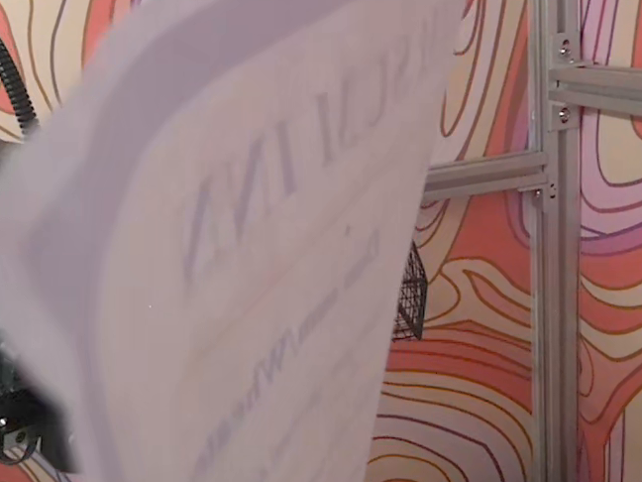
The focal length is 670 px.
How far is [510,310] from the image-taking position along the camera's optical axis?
818 mm

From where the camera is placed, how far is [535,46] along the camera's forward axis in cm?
73.8

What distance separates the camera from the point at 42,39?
2.132 ft

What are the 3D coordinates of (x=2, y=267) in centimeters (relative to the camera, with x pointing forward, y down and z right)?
(4.8, 0.2, -2.5)

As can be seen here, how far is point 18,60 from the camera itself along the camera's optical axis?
0.651 m

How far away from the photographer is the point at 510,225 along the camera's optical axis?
791 mm

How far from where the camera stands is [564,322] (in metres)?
0.806

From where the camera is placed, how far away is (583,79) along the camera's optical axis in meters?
0.682

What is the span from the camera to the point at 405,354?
0.811 m

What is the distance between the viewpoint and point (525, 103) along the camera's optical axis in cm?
75.9
